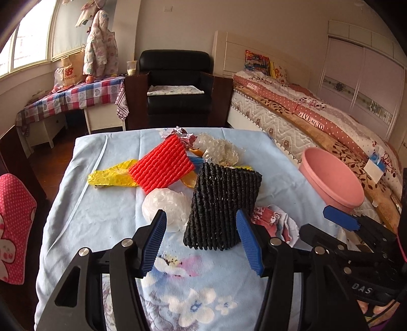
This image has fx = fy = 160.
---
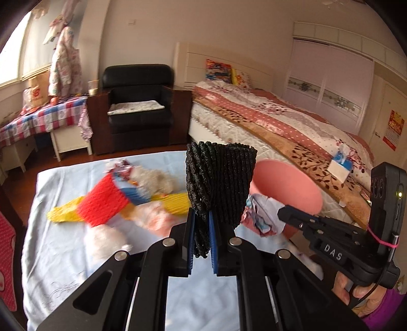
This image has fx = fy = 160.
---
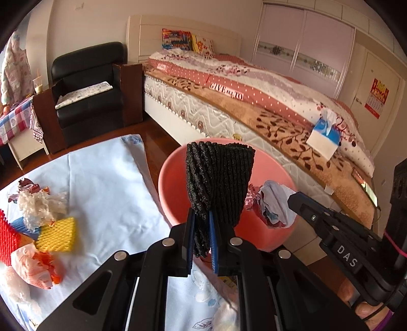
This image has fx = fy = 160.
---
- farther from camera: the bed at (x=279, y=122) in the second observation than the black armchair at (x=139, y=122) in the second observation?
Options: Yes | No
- No
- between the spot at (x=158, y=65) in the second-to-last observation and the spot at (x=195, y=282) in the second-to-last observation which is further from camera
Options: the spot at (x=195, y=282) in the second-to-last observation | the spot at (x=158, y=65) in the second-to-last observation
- the spot at (x=158, y=65) in the second-to-last observation
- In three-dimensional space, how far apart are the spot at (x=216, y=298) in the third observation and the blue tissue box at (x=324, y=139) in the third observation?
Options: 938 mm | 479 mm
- 479 mm
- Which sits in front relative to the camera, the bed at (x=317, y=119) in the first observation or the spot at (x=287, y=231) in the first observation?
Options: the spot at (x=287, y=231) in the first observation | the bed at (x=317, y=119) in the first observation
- the spot at (x=287, y=231) in the first observation
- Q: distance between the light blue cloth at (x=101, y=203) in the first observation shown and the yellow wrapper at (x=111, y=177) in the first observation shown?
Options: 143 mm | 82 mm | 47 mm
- 47 mm
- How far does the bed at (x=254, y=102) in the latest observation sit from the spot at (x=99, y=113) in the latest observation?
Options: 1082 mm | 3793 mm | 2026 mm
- 1082 mm
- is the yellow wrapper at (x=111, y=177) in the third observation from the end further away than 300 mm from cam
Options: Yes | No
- No
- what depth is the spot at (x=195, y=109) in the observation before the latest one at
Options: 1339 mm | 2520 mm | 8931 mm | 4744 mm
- 1339 mm
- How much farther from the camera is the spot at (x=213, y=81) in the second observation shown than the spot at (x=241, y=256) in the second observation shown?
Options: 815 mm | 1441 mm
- 1441 mm
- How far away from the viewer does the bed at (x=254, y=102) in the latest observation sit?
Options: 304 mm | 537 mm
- 537 mm
